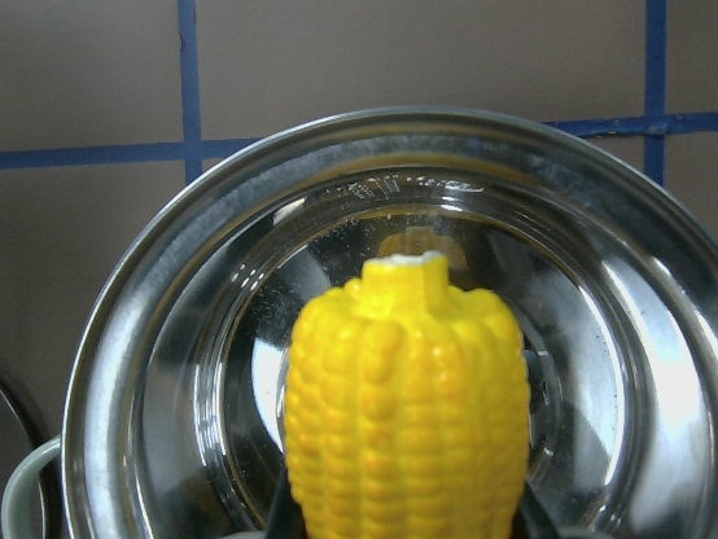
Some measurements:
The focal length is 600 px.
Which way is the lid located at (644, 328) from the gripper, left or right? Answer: right
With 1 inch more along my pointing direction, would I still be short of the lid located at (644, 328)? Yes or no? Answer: Yes.
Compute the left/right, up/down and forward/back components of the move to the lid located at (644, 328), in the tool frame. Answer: Right: 9.4 cm, up: 3.5 cm, forward: 6.5 cm.
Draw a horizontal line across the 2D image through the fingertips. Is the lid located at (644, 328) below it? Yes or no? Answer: No.
